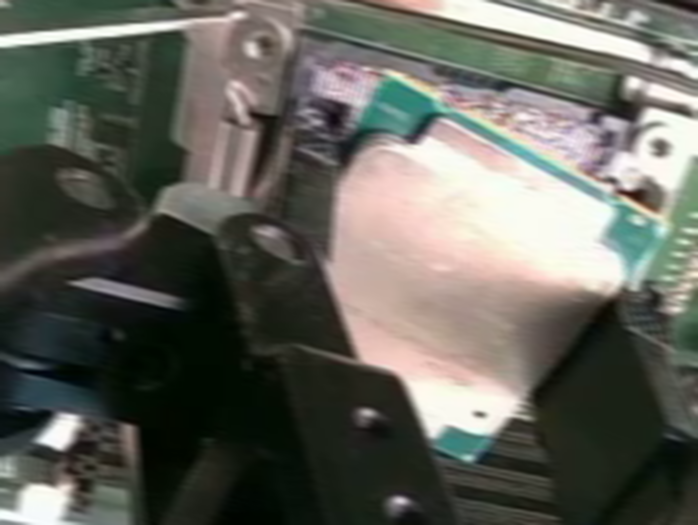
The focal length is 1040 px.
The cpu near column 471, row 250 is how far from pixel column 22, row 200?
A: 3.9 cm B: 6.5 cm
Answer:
B: 6.5 cm
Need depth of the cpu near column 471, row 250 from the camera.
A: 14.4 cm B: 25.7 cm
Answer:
A: 14.4 cm
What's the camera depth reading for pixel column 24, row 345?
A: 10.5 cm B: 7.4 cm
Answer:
A: 10.5 cm
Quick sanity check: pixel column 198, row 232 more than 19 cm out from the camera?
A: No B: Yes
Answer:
A: No
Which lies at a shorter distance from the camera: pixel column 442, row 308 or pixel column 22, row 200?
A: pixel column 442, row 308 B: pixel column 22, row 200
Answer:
B: pixel column 22, row 200
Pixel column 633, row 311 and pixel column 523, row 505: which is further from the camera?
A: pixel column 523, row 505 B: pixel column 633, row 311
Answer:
A: pixel column 523, row 505
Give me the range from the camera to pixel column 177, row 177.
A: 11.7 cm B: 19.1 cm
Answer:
B: 19.1 cm
